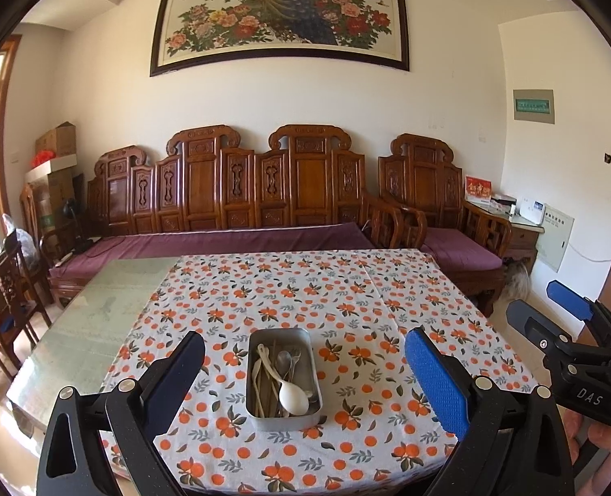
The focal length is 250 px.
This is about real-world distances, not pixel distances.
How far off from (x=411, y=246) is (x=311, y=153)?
0.840 meters

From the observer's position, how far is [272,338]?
50.0cm

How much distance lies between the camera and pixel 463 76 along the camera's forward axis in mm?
1329

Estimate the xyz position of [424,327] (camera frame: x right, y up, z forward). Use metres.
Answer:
(0.303, -0.200, 0.562)

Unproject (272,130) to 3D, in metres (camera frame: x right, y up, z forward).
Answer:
(-0.211, 0.760, 1.474)

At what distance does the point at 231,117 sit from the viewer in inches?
55.81

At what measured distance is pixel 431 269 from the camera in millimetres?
846

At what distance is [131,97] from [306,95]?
1.292 metres

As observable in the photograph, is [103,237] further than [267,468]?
Yes

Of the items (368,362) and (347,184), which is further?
(347,184)

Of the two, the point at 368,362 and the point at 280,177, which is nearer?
the point at 368,362

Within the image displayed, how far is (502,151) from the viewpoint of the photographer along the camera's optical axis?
61.73 inches

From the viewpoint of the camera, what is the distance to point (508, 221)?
111.6 centimetres

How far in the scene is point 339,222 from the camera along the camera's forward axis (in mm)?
1600

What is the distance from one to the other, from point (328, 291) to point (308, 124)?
1168 mm

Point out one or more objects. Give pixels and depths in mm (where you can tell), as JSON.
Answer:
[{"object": "rectangular metal tin", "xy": [282, 415]}, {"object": "orange-print tablecloth", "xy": [347, 302], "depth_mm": 667}, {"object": "white ceramic soup spoon", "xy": [293, 398], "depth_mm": 349}]

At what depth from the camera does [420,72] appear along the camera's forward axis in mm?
1337

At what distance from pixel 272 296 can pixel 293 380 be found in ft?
0.974
